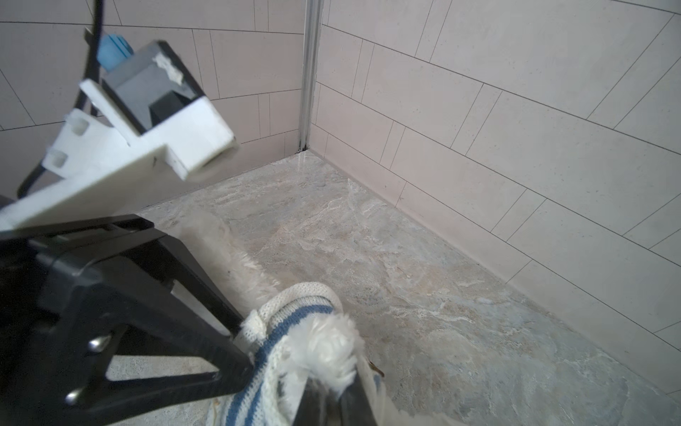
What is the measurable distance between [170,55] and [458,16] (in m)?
0.57

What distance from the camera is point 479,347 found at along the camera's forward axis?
44.9 centimetres

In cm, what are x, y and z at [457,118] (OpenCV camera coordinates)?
(28.6, -22.8, 52.6)

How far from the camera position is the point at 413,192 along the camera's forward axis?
2.200 feet

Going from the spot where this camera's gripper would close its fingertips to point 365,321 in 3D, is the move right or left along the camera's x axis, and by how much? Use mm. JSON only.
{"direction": "right", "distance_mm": 70}

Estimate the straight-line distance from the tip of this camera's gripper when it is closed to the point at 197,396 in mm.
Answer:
68

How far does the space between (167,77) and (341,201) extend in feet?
1.92

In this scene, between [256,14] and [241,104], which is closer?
[256,14]

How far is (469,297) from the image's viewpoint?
20.54 inches

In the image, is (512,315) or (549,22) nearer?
(549,22)

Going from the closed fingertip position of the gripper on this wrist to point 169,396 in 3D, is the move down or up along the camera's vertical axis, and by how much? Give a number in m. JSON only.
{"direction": "down", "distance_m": 0.020}

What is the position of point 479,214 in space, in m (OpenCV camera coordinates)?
(0.364, -0.032, 0.575)

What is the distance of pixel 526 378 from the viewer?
0.42m

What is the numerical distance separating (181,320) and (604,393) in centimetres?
69.1

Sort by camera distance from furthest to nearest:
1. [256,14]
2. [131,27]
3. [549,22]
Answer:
1. [256,14]
2. [131,27]
3. [549,22]

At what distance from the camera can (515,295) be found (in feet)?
1.80

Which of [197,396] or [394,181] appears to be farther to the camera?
[394,181]

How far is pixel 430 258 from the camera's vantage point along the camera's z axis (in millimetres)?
580

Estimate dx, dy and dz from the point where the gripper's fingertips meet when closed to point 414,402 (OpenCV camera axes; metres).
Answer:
(0.135, 0.199, 0.276)

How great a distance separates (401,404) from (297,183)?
53.7 centimetres

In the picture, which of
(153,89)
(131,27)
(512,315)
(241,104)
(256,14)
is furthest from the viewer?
(241,104)

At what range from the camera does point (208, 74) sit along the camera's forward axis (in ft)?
1.84

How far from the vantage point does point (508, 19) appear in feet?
1.36

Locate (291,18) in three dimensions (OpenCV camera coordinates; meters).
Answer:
(-0.096, -0.514, 0.622)

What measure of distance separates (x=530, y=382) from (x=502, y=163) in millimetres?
391

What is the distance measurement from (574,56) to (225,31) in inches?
26.14

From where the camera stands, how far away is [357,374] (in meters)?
0.08
